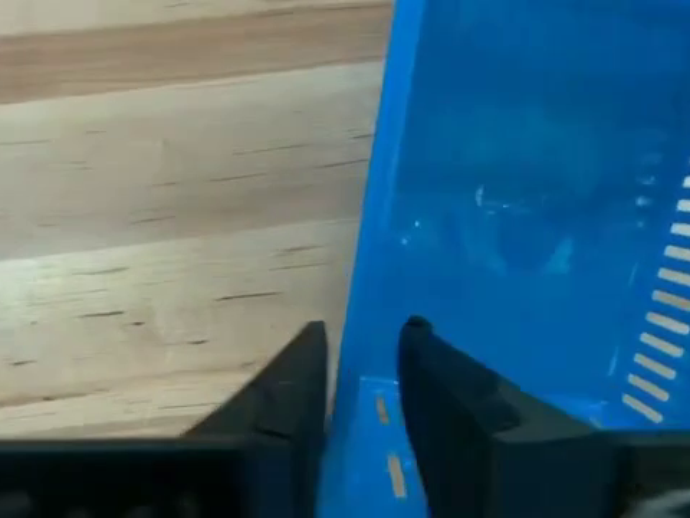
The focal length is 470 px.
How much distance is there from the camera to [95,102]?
0.442 feet

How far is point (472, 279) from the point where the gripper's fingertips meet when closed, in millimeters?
56

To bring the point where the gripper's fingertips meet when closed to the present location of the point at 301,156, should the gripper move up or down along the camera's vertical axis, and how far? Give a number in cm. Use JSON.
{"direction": "up", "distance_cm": 5.1}

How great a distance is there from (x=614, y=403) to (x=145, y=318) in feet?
0.524

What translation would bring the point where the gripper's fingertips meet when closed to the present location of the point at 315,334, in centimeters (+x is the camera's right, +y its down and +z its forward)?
(-1.2, -0.3, -1.3)

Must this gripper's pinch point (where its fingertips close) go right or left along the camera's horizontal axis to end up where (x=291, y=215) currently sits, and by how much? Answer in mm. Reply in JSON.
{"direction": "left", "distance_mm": 23}

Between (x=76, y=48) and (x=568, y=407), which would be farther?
(x=568, y=407)

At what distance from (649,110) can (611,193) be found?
2.7cm

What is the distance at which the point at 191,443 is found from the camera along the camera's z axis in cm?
3.5

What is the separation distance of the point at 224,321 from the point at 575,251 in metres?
0.116

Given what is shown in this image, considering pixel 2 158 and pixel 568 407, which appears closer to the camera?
pixel 2 158

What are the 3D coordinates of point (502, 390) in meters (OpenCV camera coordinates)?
(0.024, 0.020, 0.073)

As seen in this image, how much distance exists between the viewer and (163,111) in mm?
137

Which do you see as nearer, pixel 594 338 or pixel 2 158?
pixel 2 158

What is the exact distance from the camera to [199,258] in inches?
5.76

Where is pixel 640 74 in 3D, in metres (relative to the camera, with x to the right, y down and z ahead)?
(0.089, -0.056, 0.143)

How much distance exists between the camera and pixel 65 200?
0.139 m

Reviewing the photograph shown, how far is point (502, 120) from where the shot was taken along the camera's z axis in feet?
0.466

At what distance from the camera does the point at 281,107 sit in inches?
5.55

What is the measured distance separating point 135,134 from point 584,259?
0.146 m

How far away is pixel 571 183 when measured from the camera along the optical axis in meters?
0.148

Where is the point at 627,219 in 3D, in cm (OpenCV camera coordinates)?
(9.0, -1.3, 15.2)

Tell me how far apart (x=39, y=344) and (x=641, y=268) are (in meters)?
0.198

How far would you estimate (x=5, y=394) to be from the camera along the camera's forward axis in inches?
5.79

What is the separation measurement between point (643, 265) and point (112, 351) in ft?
0.576
